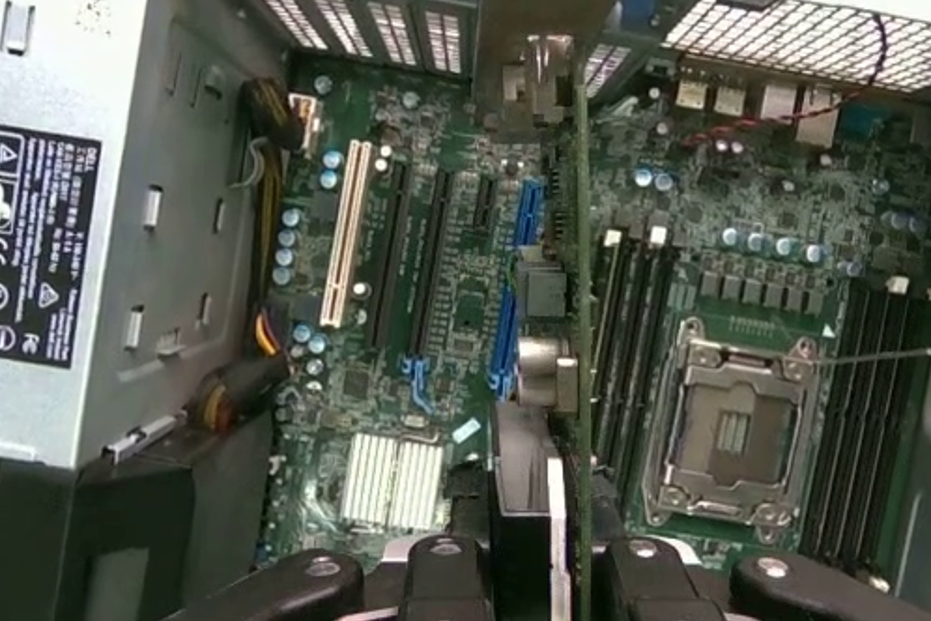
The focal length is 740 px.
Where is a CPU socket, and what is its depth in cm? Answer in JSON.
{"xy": [735, 408], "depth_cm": 35.2}
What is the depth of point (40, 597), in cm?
20.6
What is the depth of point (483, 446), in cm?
35.1
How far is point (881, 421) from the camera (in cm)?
35.4
